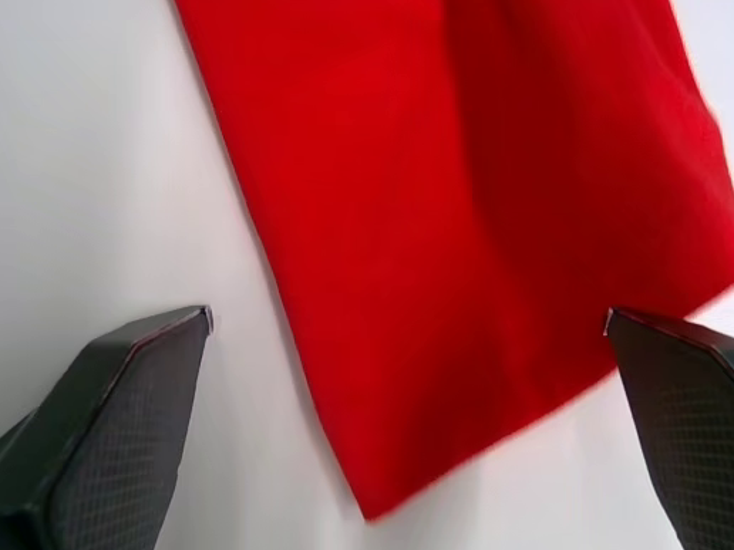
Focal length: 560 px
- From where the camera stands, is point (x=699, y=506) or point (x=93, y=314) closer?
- That would be point (x=699, y=506).
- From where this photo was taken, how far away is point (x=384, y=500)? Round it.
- 4in from the camera.
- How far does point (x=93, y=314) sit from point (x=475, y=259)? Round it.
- My estimate is 3in.
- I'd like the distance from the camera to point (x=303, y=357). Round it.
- The camera is 4in from point (x=303, y=357).
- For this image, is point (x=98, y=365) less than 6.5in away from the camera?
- yes
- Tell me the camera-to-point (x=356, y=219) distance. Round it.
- Its depth is about 5in.
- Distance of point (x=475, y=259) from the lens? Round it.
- About 5in.
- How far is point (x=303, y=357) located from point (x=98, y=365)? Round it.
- I'd say 2in.
